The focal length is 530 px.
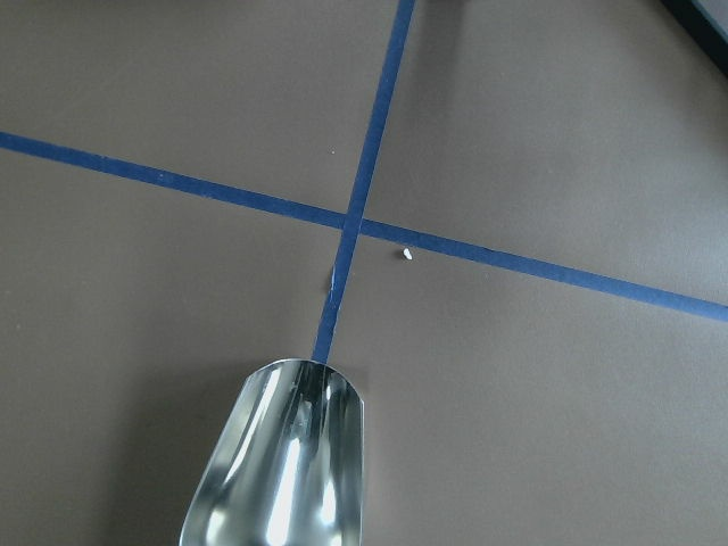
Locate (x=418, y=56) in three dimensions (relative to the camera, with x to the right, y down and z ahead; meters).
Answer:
(0.034, -0.138, 0.336)

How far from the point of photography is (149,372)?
0.324 meters

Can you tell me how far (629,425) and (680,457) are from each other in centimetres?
3.9

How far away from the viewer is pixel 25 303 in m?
0.323

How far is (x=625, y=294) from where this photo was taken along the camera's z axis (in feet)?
1.096

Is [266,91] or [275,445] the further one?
[266,91]

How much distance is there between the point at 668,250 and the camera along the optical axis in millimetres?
336

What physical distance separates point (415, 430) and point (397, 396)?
0.078ft

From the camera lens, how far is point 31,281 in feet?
1.062

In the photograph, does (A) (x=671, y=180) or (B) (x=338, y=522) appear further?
(A) (x=671, y=180)

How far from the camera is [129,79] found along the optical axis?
1.084 ft

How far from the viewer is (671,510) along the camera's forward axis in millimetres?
330

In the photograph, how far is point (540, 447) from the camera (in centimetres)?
32.9

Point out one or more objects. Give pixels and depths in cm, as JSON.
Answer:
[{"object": "metal scoop", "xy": [286, 455], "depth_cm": 30.4}]

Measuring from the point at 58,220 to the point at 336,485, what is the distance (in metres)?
0.234

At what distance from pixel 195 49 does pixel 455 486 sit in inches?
12.56

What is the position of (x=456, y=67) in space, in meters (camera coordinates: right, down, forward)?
(0.058, -0.130, 0.337)

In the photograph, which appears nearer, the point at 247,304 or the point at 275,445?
the point at 275,445
